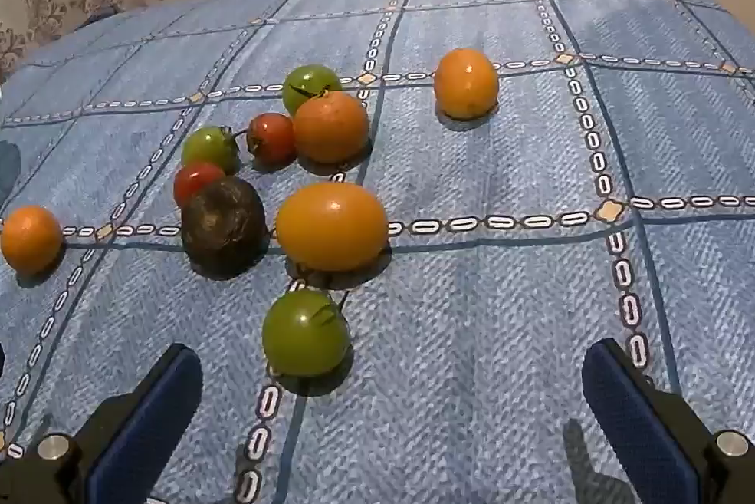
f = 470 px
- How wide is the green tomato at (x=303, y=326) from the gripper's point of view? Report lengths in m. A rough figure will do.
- Close to 0.03 m.
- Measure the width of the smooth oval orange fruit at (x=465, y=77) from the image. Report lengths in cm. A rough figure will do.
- I'd put it at 3 cm.
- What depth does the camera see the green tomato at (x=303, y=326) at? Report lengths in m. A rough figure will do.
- The depth is 0.14 m.
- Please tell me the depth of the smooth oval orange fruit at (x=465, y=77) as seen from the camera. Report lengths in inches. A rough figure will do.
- Around 9 in.
